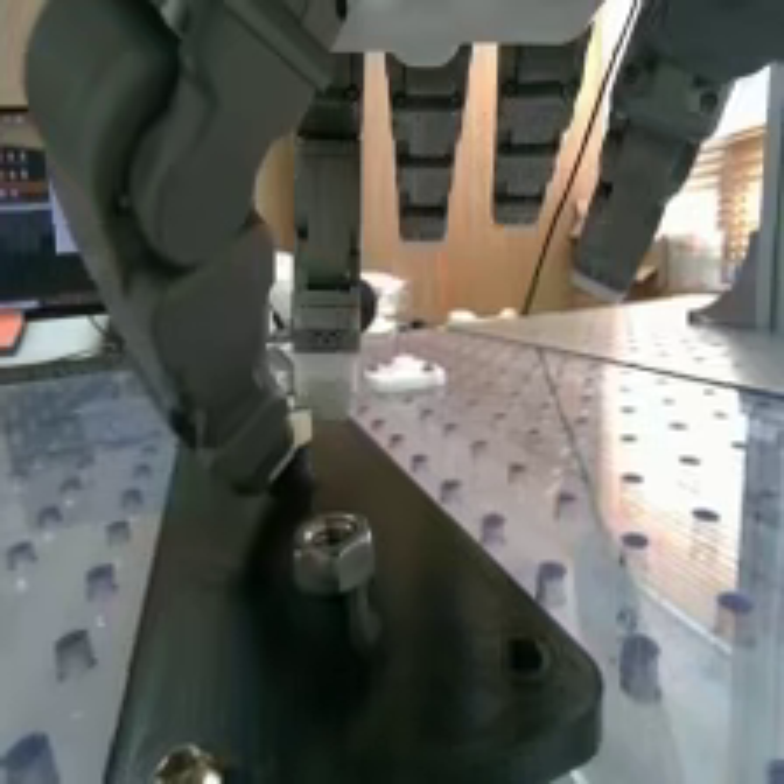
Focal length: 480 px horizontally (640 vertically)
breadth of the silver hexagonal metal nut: 1.2 centimetres
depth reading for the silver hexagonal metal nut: 7.5 centimetres
